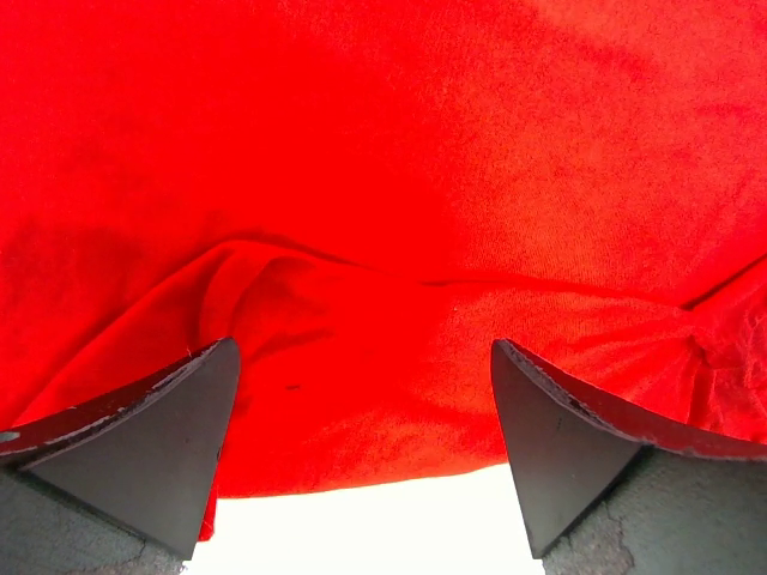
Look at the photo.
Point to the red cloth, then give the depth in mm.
(396, 215), 176 mm
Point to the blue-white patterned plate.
Not found
